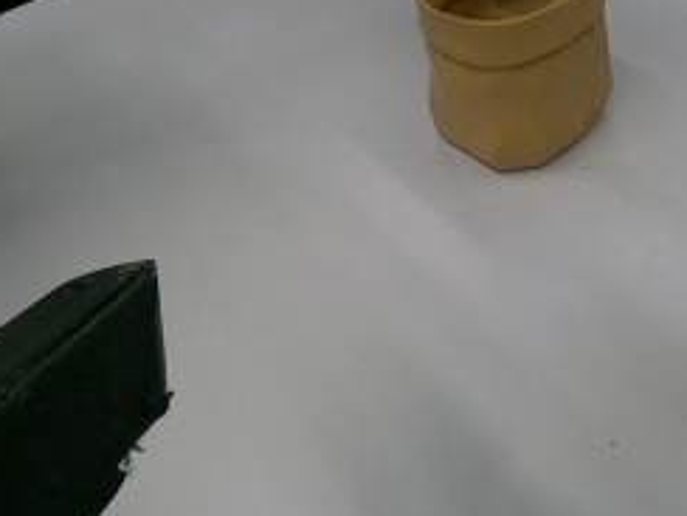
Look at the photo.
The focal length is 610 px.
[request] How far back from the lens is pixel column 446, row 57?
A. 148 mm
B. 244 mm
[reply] B
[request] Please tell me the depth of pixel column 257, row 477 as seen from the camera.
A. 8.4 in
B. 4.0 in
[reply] A
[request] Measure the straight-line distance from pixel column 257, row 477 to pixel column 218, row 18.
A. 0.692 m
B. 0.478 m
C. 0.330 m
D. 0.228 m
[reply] C
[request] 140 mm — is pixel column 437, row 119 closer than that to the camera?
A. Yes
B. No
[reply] B
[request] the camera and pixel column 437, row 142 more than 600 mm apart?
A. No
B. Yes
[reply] A
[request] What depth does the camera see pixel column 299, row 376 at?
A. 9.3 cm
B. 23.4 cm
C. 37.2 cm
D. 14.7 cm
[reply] B
